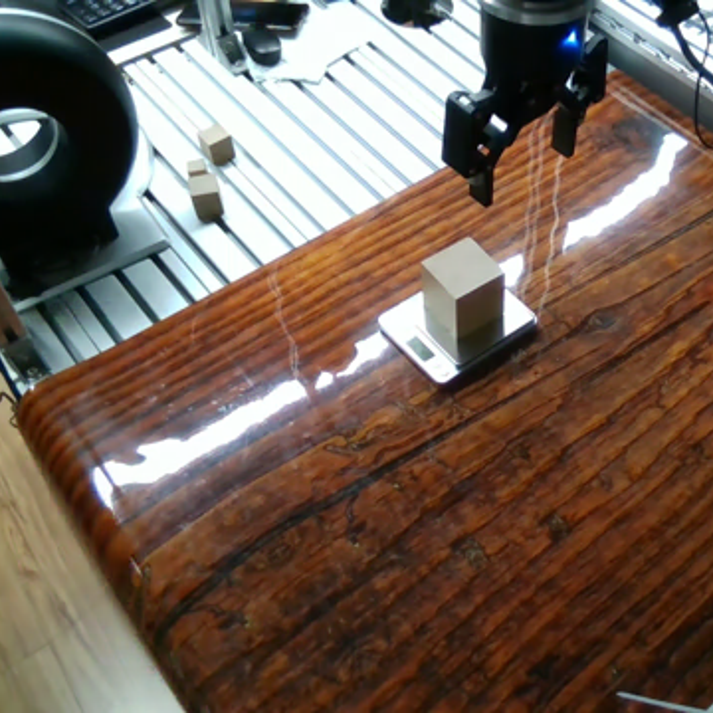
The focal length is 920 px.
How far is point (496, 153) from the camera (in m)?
0.680
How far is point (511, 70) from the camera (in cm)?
62.8
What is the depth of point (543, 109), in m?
0.688
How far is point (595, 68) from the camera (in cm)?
70.0
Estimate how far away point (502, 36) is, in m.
0.613
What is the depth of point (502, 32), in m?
0.611
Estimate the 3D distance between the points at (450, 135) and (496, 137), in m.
0.035
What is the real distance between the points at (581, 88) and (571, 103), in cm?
3.9
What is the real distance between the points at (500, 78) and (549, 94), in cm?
5.6
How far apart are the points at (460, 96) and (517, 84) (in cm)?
4.4
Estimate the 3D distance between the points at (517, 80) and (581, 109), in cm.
8.9
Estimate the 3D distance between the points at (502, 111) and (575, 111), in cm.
8.1
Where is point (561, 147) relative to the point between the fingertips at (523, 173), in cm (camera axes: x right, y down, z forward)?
3.2, -2.4, 1.5
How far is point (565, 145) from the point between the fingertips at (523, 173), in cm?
4.3
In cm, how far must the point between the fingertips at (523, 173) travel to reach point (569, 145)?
4.5
